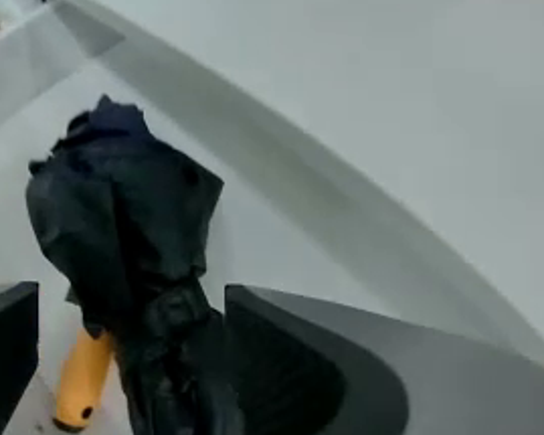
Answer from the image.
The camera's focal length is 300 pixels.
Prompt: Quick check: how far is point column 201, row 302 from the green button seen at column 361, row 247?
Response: not in this picture

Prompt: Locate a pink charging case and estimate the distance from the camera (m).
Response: no pink charging case in this image

